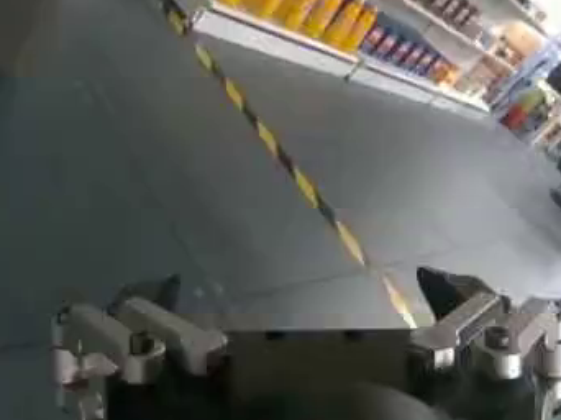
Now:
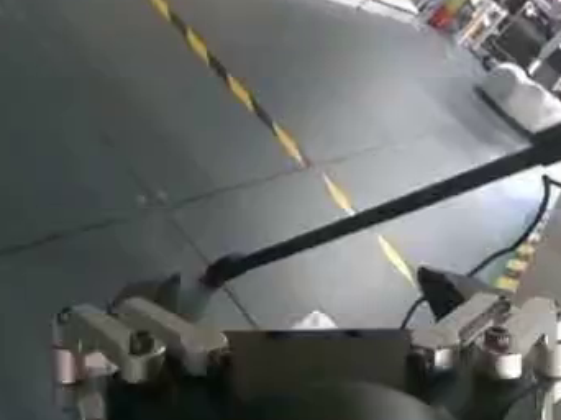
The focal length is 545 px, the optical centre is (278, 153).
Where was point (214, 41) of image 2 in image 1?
[283, 134]
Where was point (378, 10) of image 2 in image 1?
[448, 107]
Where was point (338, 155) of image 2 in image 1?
[401, 257]
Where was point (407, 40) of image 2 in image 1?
[478, 138]
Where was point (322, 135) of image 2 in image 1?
[385, 235]
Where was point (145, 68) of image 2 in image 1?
[215, 157]
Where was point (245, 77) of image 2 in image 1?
[310, 172]
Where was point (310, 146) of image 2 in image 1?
[372, 247]
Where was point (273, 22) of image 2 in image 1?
[342, 116]
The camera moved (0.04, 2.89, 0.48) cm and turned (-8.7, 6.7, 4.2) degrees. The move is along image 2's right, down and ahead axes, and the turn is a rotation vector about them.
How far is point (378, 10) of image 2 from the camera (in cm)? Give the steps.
Same point in image 1: (448, 107)
Lens distortion: small
With the camera's turn undone = (448, 107) rotated by (8.7, -6.7, -4.2) degrees = (377, 14)
Parallax in y = 14 - 10 = 4 px, too small to triangulate
Depth by eye ≈ 374.4 cm
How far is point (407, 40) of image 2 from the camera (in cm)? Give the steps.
Same point in image 1: (478, 138)
Lens distortion: small
With the camera's turn undone = (478, 138) rotated by (8.7, -6.7, -4.2) degrees = (407, 44)
Parallax in y = 44 - 40 = 4 px, too small to triangulate
Depth by eye ≈ 379.7 cm
